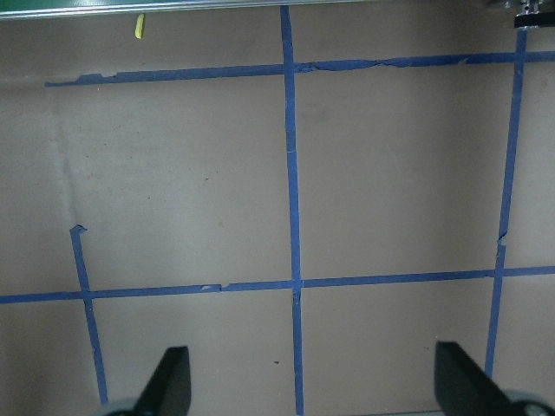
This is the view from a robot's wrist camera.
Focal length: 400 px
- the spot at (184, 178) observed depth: 0.454 meters
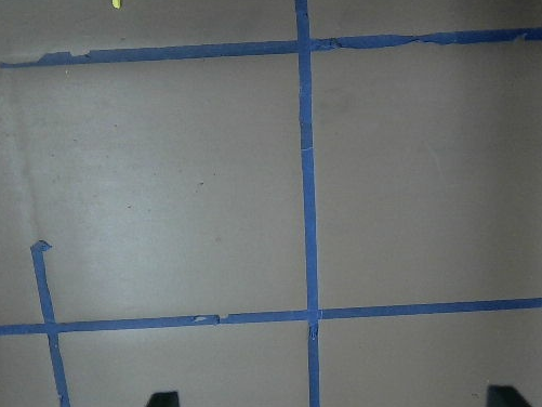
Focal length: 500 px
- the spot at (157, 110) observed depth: 0.445 meters
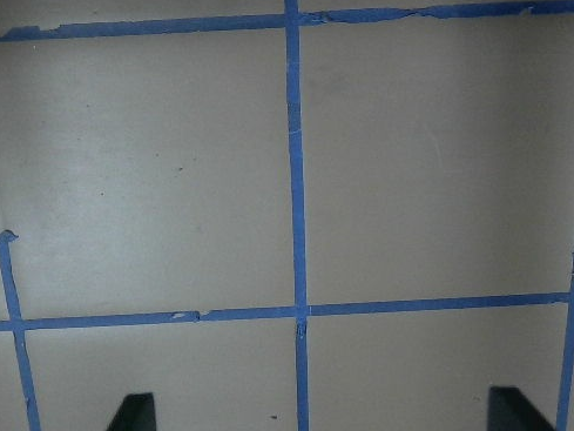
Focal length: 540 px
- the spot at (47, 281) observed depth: 0.478 meters
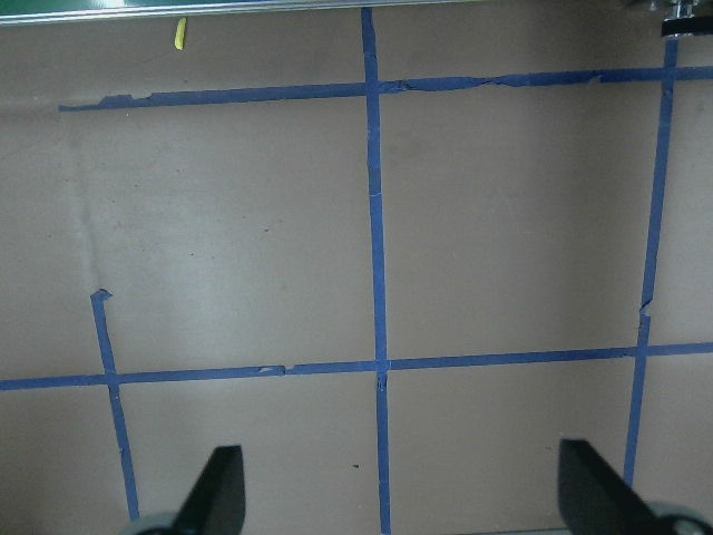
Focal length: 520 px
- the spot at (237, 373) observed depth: 0.490 meters
